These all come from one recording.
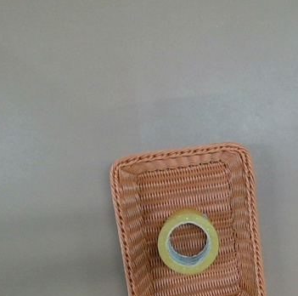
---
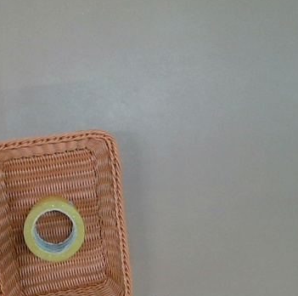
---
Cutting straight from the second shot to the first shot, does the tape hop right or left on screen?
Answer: right
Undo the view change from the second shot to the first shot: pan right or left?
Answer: right
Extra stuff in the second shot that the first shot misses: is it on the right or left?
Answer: right
